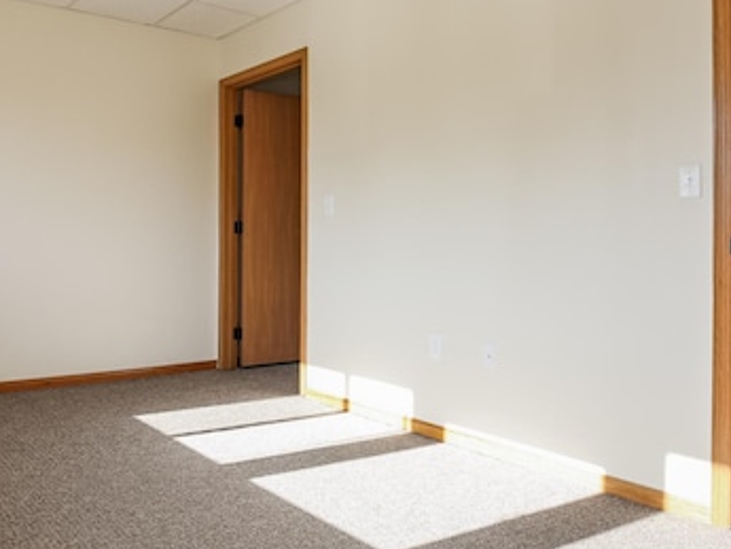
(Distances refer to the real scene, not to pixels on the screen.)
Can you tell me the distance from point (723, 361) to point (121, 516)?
2134 mm

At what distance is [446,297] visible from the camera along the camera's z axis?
342cm

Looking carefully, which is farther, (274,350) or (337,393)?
(274,350)

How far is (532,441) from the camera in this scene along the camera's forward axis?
123 inches

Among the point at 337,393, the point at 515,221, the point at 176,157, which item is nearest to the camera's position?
the point at 515,221

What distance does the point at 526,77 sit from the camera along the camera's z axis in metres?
3.08

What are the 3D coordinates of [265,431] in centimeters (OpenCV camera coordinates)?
(-52, 80, 343)

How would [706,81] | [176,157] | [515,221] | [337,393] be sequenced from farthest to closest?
[176,157], [337,393], [515,221], [706,81]

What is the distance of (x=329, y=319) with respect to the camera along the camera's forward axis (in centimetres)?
409

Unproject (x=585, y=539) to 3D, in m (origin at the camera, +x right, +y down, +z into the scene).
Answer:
(0.69, 0.86, 2.40)

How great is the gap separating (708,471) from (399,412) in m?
1.47

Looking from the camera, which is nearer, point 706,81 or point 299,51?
point 706,81

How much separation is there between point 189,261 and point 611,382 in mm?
3044

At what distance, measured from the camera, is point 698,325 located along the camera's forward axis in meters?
2.63

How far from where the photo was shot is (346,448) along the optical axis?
3.24m

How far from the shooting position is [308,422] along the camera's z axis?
365cm

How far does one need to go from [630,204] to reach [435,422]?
141 cm

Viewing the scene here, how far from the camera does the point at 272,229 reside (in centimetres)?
525

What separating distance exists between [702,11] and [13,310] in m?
3.85

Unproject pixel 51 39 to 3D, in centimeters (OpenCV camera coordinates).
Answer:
(-204, -154, 407)

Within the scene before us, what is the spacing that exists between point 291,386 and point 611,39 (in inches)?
110

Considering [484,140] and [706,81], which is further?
[484,140]

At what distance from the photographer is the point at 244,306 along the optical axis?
16.7 ft
